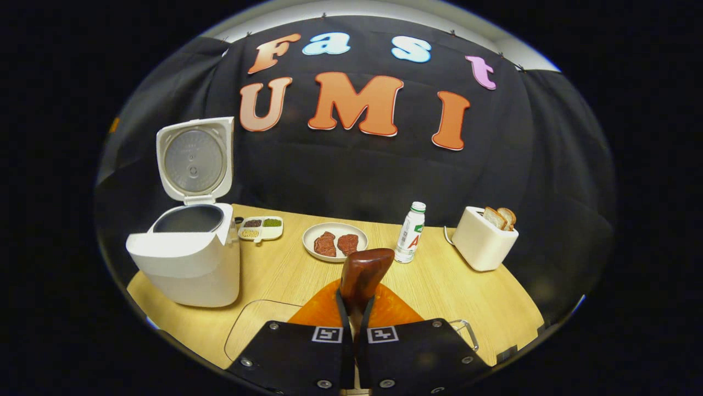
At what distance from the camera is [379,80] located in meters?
0.54

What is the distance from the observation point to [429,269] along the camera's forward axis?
42.7 cm

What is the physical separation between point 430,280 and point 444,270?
7.0 centimetres

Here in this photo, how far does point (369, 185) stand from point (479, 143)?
0.57 metres

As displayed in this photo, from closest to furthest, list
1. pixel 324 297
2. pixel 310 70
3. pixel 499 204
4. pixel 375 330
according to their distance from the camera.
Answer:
pixel 375 330
pixel 324 297
pixel 310 70
pixel 499 204

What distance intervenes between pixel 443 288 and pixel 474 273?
0.14 metres

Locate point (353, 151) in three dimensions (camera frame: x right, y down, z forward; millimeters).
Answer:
(7, -226, 680)

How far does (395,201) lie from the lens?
0.75m

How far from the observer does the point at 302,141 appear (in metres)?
0.68

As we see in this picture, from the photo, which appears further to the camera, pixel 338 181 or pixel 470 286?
pixel 338 181

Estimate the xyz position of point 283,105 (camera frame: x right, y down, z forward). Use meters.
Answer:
(-0.296, -0.470, 0.611)

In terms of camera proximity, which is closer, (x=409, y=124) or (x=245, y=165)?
(x=409, y=124)

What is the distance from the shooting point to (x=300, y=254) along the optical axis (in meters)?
0.47

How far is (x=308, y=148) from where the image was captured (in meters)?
0.69

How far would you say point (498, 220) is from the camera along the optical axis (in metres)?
0.37

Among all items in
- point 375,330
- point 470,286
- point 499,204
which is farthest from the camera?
point 499,204

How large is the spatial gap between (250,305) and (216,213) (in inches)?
10.08

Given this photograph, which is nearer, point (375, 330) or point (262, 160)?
point (375, 330)

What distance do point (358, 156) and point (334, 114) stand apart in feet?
0.72

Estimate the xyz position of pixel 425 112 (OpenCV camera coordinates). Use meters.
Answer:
(0.299, -0.413, 0.589)

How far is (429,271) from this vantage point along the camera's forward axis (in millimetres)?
416

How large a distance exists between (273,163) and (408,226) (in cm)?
63.8

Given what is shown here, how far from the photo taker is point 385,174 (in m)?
0.71
